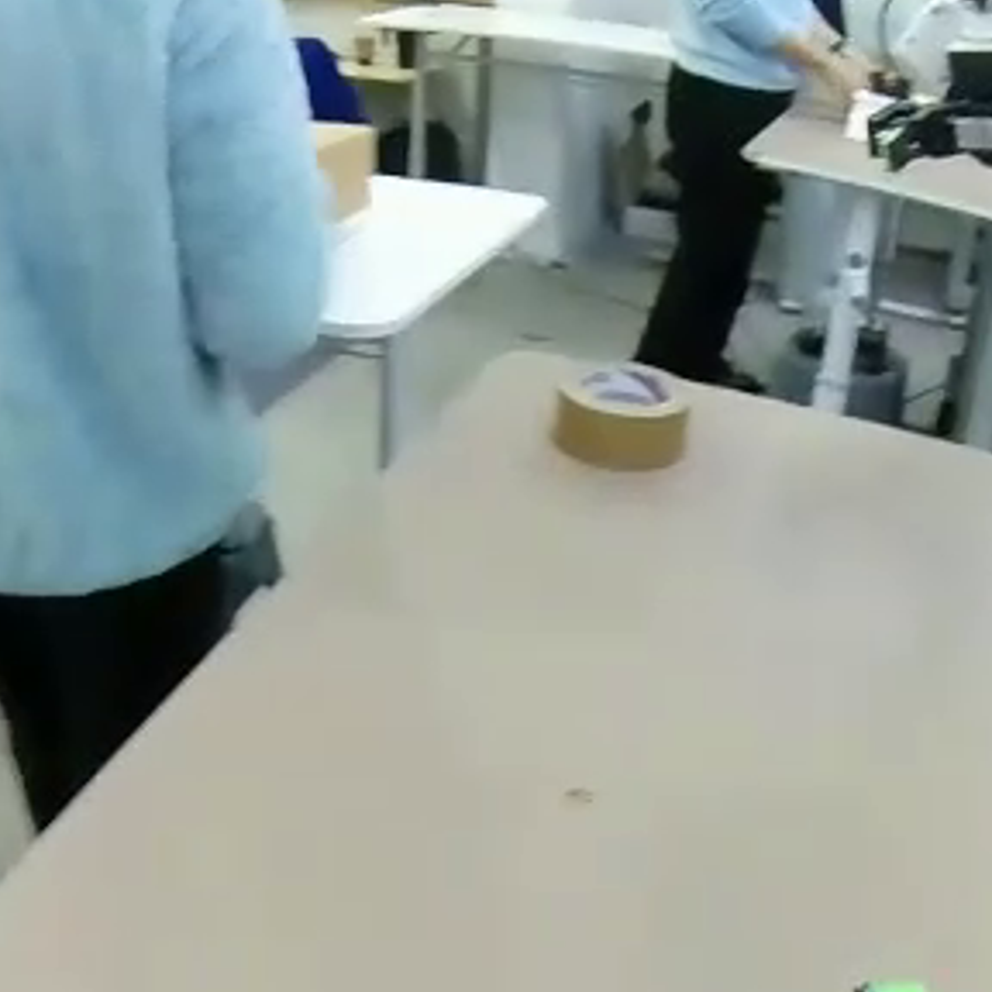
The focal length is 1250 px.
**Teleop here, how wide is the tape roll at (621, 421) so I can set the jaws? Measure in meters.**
I'd estimate 0.106 m.

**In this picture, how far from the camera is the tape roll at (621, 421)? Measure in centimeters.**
That's 94.1 cm.

